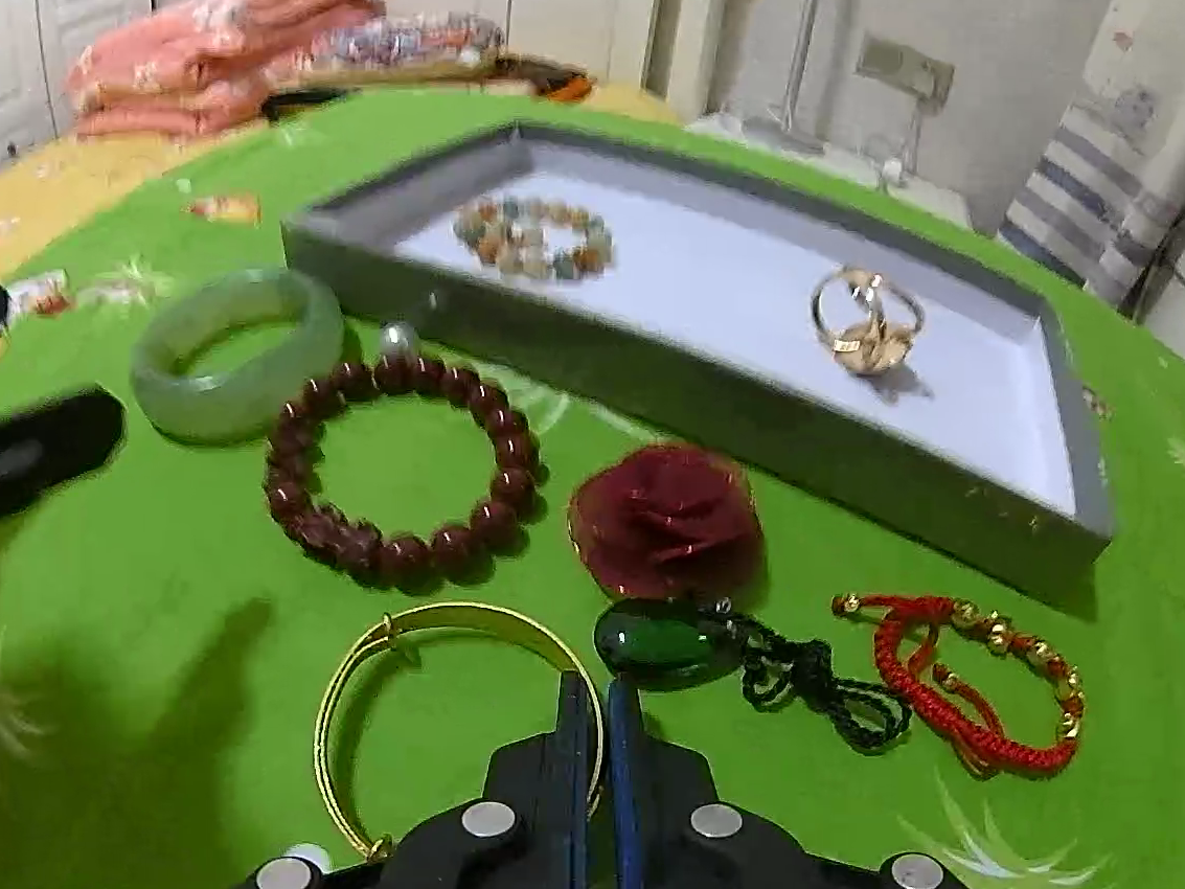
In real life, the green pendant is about 3.4 centimeters long.
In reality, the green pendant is 1.7 centimeters wide.
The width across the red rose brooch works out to 4.5 centimeters.
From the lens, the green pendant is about 13.8 centimeters away.
